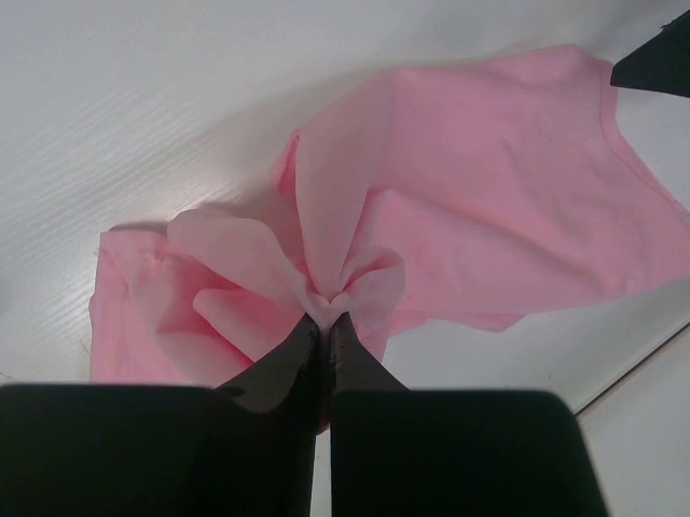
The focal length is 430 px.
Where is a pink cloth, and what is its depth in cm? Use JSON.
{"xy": [478, 194], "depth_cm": 33.5}
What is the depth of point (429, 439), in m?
0.03
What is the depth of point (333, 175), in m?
0.26
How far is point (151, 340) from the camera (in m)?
0.29
